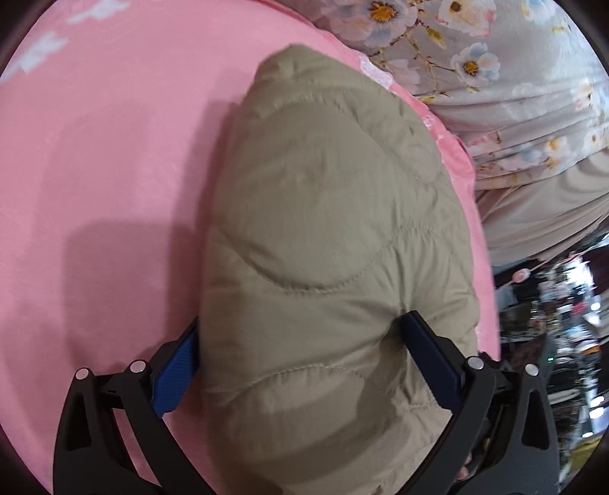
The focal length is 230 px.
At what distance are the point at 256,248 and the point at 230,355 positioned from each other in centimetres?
4.1

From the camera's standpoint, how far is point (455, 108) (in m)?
0.527

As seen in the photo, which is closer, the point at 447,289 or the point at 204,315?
the point at 204,315

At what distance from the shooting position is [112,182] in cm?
9.5

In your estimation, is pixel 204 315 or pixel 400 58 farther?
pixel 400 58

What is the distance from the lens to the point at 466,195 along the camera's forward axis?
0.598 metres

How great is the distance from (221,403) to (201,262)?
0.235 feet

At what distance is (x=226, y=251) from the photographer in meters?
0.087

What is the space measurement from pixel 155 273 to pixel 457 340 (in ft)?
0.525

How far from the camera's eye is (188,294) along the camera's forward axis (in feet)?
0.349

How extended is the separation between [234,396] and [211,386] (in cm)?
1.3

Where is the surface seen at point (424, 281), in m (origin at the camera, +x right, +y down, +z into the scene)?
(0.060, 0.017, 0.105)

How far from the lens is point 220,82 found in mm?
178

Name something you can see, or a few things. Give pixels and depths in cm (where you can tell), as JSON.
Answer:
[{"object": "pink fleece blanket", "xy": [95, 171]}, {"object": "khaki quilted jacket", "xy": [327, 236], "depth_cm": 8.6}]

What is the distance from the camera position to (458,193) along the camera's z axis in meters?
0.531

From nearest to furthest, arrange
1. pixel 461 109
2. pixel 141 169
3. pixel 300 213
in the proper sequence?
1. pixel 300 213
2. pixel 141 169
3. pixel 461 109

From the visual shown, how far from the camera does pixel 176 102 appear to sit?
0.467 ft

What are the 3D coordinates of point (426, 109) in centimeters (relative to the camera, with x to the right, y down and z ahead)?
(37.5, -42.0, 55.6)
